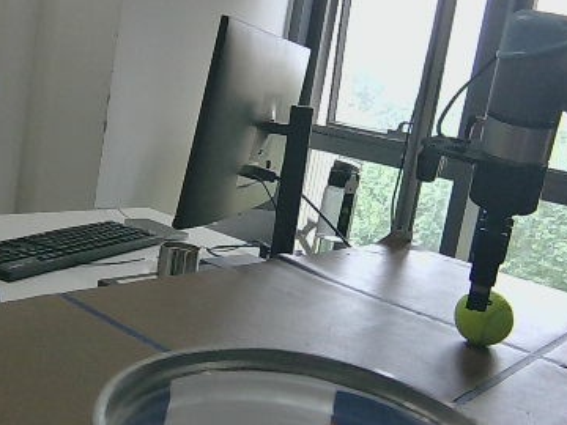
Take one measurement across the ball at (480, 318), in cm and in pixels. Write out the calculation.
Actual size: about 6.4 cm
Opposite edges: (456, 322), (512, 315)
Size in pixels = sqrt((512 - 456)^2 + (322 - 315)^2) = 56 px
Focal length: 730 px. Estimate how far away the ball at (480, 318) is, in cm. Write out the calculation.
Distance from the camera = focal length * actual size / size in pixels = 730 * 6.4 / 56 = 83.4 cm
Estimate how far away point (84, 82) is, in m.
2.50
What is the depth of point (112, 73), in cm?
243.3
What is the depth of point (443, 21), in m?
1.34
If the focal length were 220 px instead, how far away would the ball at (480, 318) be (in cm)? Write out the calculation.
Distance from the camera = focal length * actual size / size in pixels = 220 * 6.4 / 56 = 25.1 cm
